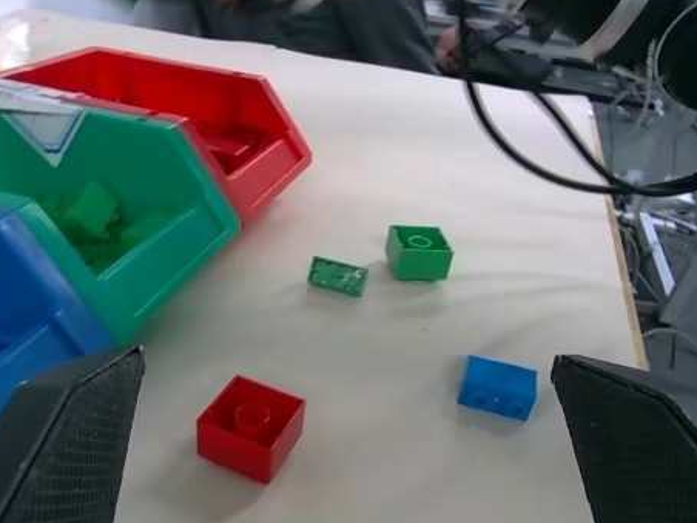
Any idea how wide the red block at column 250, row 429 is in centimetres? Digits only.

3.5

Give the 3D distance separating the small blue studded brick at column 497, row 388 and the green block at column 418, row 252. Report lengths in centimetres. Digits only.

10.6

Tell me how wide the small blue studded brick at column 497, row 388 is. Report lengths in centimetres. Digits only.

3.1

